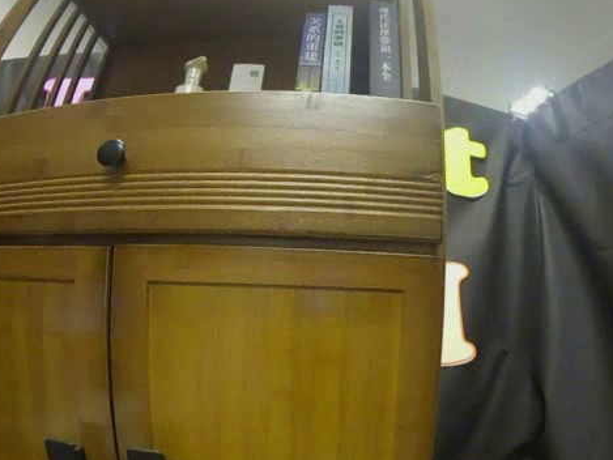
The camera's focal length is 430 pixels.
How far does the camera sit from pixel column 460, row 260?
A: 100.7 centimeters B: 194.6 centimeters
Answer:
A: 100.7 centimeters
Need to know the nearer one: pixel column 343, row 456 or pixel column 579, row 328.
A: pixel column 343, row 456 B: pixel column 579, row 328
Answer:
A: pixel column 343, row 456
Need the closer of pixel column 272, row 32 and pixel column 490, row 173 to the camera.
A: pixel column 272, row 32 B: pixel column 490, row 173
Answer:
A: pixel column 272, row 32
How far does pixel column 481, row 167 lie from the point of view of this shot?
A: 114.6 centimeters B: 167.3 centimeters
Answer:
A: 114.6 centimeters
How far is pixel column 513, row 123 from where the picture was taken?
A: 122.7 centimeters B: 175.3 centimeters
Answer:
A: 122.7 centimeters
